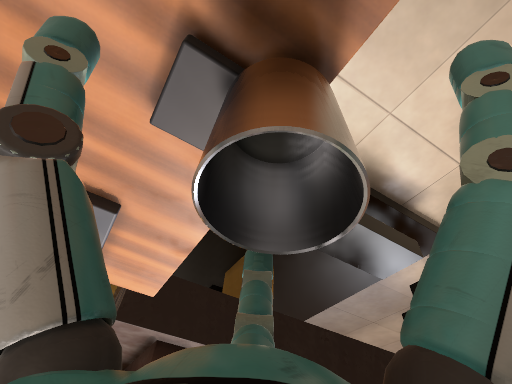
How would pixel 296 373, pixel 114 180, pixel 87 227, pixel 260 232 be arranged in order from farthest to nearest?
pixel 114 180, pixel 260 232, pixel 87 227, pixel 296 373

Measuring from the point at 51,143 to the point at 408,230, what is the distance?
1497 millimetres

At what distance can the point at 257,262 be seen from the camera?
17.4 centimetres

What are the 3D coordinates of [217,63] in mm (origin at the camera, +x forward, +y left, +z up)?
(151, 20, 66)

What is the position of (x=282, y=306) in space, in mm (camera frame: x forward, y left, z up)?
(1928, -173, -749)

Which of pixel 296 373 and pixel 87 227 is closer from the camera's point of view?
pixel 296 373

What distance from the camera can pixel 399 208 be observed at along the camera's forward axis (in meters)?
1.291

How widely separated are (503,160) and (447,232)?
0.069 ft

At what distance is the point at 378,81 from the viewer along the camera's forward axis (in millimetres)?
957

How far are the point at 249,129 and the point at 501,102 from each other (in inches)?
2.67

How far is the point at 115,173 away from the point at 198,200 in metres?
0.137

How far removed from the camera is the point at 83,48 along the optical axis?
9.6 cm

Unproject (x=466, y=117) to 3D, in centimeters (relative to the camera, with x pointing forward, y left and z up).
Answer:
(8.3, -5.9, 2.1)

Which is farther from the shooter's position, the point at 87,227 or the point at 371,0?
the point at 371,0

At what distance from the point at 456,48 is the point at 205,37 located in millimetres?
1016

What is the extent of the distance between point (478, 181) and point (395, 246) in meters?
1.142

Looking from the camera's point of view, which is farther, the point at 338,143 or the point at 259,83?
the point at 259,83

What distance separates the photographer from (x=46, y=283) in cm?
5.0

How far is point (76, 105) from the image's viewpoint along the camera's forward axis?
0.267 feet

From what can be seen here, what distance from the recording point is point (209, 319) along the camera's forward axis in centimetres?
83.5

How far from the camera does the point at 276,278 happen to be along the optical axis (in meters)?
1.699

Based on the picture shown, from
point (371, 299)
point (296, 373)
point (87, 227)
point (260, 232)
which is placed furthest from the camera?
point (371, 299)

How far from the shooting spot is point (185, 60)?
150mm
